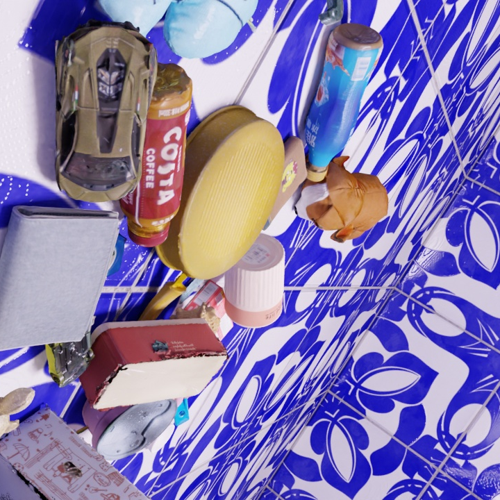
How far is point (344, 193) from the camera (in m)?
0.941
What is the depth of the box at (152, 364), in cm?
73.3
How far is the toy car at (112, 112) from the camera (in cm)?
46.6
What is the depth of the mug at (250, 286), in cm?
87.7
